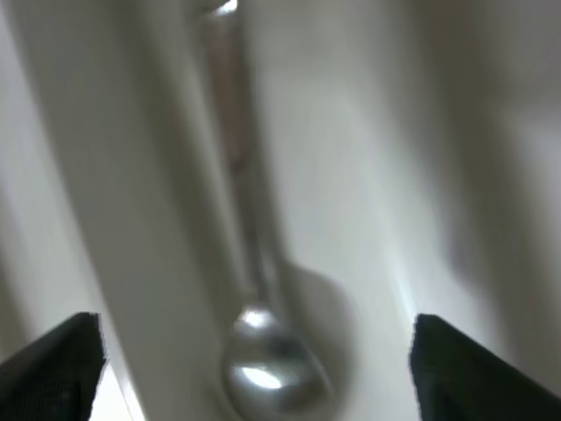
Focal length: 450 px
How far forward along the approach axis does the spoon at (275, 380) sit relative to the gripper's fingertips? I need it in cm. Answer: 4.7 cm.
State the lateral offset of the spoon at (275, 380) with respect to the gripper tips. I need it in cm. Answer: Right: 0.9 cm.
